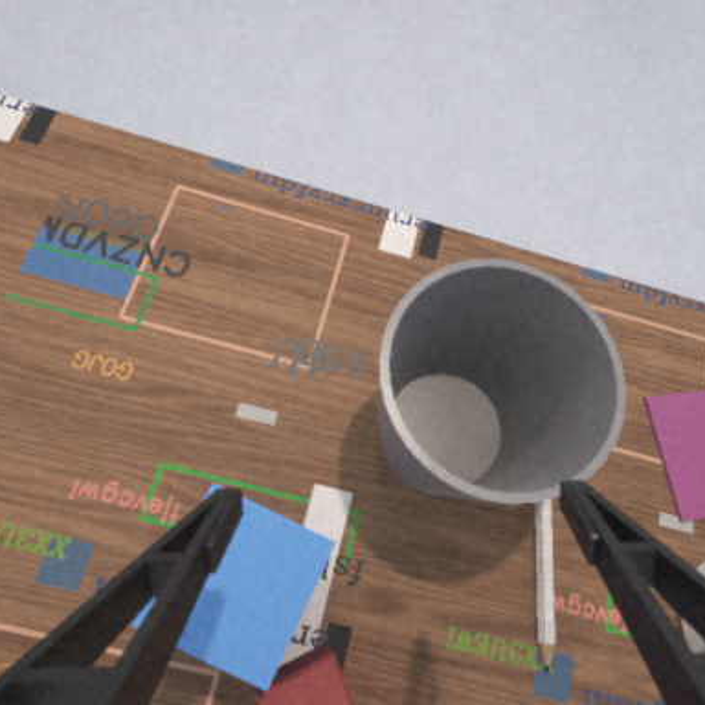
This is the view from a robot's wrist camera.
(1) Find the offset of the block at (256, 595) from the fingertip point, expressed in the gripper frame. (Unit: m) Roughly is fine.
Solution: 0.04 to the left, 0.06 down, 0.05 forward
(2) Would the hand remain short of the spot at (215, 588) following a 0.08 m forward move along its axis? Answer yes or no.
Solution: no
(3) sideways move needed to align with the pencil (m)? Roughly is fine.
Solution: 0.06 to the right
